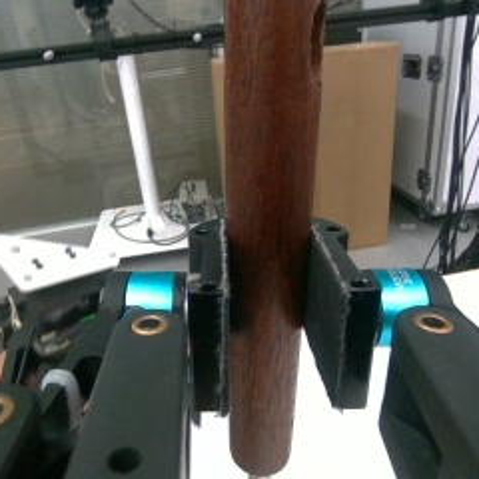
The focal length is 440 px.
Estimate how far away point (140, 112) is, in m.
2.121
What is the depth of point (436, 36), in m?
1.861
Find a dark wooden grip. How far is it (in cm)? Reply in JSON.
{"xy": [274, 28], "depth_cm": 7.7}
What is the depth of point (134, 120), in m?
2.102
